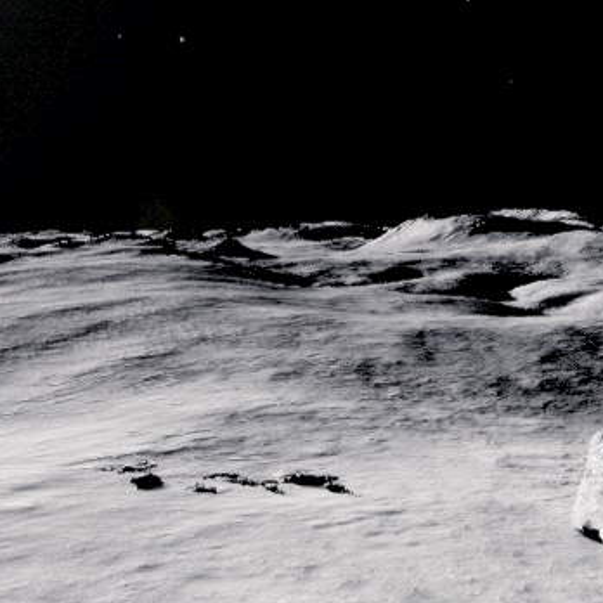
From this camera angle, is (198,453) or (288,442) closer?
(198,453)

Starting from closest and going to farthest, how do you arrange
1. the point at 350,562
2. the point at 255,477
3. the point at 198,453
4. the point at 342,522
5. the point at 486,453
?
the point at 350,562, the point at 342,522, the point at 255,477, the point at 198,453, the point at 486,453

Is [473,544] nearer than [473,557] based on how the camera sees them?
No

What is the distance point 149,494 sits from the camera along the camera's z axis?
17341 mm

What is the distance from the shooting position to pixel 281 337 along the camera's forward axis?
215 feet

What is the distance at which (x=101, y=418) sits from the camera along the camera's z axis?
3517 centimetres

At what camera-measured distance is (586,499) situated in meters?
13.4

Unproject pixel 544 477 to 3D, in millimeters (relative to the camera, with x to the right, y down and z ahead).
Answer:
(9520, 7096, 22422)

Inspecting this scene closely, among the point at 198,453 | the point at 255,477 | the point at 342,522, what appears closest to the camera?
the point at 342,522

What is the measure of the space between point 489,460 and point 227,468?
39.5 feet

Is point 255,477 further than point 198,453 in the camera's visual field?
No

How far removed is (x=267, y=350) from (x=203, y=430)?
2929 cm

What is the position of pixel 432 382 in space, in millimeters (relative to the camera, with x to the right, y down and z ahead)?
(10885, 7135, 47663)

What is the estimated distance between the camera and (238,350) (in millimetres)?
59144

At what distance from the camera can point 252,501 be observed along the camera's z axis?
54.2 ft

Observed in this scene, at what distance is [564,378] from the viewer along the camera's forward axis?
164 ft

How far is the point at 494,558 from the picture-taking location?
1196 centimetres

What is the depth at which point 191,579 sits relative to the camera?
10.4 meters

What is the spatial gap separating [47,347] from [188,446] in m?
46.8

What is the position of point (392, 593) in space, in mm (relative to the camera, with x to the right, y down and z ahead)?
(1622, 5383, 10066)

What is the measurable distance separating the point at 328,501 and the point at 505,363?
139ft

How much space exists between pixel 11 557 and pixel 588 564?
12.2 m

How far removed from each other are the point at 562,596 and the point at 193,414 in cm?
2651
